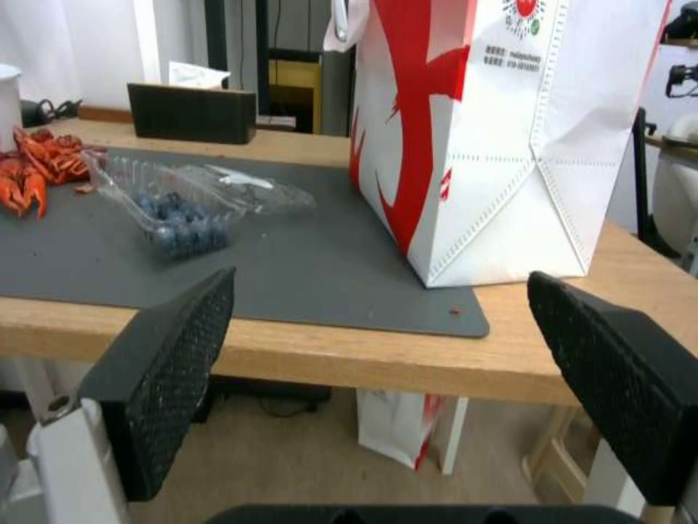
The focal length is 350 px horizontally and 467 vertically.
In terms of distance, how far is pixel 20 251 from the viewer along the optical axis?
0.340 m

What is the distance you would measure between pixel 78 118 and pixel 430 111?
86.8 centimetres

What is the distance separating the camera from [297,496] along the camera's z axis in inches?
40.49

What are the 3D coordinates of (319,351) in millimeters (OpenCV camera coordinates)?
(-22, 47, 264)

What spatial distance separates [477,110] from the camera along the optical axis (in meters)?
0.291

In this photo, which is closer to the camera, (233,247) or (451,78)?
(451,78)

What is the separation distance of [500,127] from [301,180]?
0.333 metres

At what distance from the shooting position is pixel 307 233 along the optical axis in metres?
0.414

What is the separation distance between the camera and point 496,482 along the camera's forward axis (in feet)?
3.702

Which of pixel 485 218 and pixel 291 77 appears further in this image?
pixel 291 77

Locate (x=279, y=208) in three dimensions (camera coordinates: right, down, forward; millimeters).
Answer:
(-89, -56, 449)

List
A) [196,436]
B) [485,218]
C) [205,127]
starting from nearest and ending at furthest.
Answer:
[485,218] → [205,127] → [196,436]

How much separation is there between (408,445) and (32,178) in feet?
3.330

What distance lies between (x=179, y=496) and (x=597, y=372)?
1161 millimetres

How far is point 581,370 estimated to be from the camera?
0.313 ft

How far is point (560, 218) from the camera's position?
362 millimetres

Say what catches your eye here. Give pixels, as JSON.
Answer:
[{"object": "container", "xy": [174, 212]}]

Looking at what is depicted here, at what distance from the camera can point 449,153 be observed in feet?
0.969
